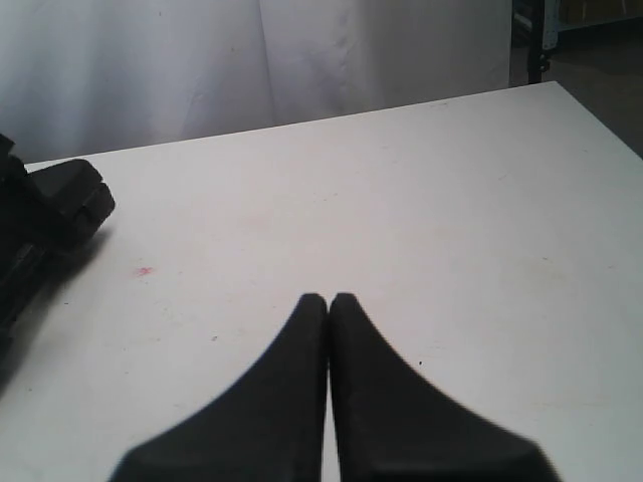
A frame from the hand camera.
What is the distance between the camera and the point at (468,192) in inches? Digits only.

19.5

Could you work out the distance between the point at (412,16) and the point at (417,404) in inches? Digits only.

35.1

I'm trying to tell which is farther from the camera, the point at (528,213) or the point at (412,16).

point at (412,16)

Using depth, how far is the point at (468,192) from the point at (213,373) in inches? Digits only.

11.7

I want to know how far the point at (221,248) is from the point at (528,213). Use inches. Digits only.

11.3

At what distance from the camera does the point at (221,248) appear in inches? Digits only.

18.9

